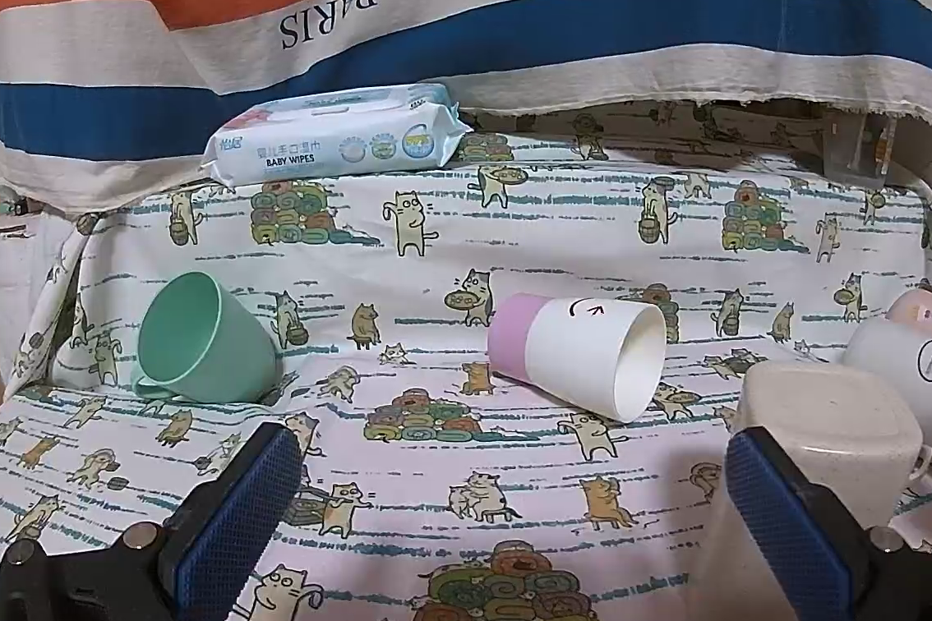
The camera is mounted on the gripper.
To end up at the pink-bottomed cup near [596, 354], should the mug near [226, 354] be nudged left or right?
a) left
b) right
b
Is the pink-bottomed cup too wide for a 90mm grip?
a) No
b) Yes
a
